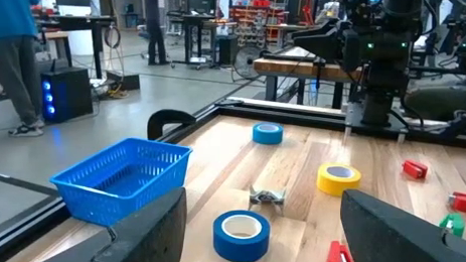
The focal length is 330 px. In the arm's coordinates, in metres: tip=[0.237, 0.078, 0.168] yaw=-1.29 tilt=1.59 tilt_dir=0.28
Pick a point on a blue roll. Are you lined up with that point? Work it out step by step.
Blue roll: at (242, 236)
Going straight down, the gripper lands: below the image
Error right in the image ≈ 0.000 m
Error up in the image ≈ 0.212 m
Image right, in the arm's axes = (cos(yaw), sin(yaw)) = (cos(-1.29), sin(-1.29)) = (0.277, -0.961)
Image up, in the arm's axes = (-sin(yaw), cos(yaw)) = (0.961, 0.277)
Move = error right × image right + error up × image up = 0.000 × (0.277, -0.961) + 0.212 × (0.961, 0.277) = (0.204, 0.059) m
Target = tip + move = (0.237, 0.078) + (0.204, 0.059) = (0.441, 0.137) m
Length of the move = √(0.204² + 0.059²) = 0.212 m
Lined up (within 0.02 m)? 0.212 ≥ 0.02, so no
